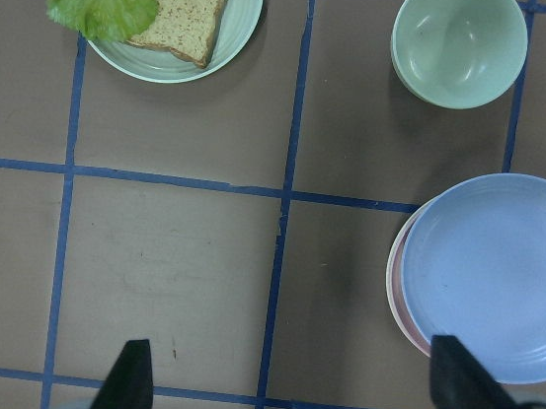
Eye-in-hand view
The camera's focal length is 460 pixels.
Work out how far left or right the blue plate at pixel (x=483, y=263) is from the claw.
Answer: 24.4 centimeters to the right.
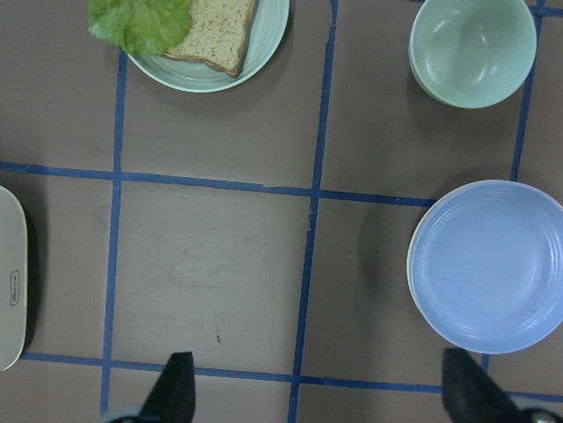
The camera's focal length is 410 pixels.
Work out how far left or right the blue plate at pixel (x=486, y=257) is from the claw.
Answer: 23.5 centimeters to the right.
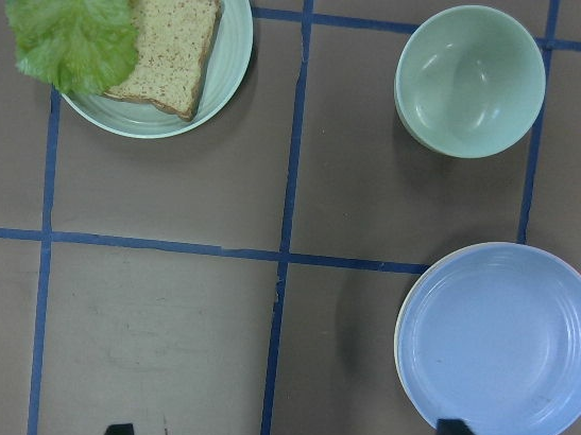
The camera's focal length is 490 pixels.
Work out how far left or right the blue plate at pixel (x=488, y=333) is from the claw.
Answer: 23.6 centimeters to the right.
